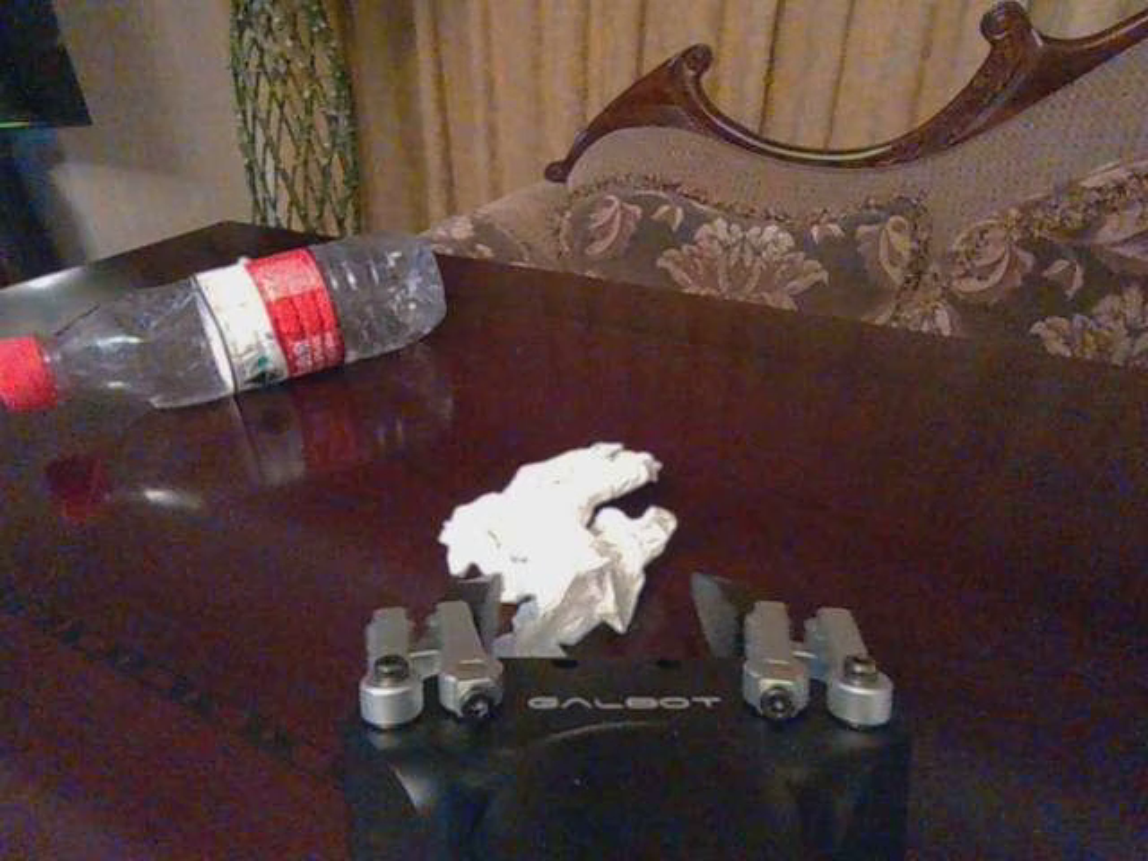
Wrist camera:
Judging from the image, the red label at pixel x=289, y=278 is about 6.0 cm long.
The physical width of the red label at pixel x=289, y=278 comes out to 2.9 cm.
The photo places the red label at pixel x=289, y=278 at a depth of 33.9 cm.
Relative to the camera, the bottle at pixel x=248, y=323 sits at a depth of 33.1 cm.
